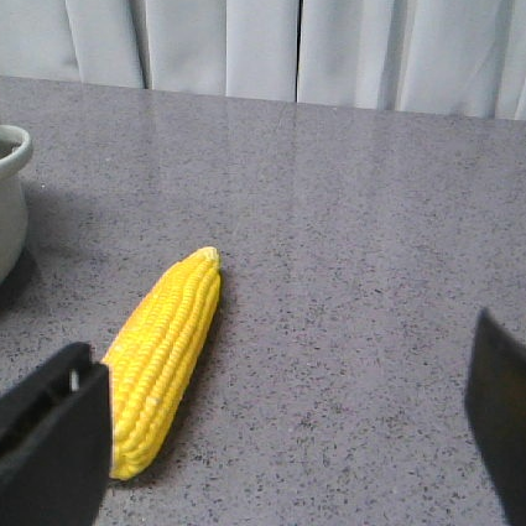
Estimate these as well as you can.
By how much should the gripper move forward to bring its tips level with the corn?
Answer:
about 18.8 cm
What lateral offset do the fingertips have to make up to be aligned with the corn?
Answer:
7.1 cm to the left
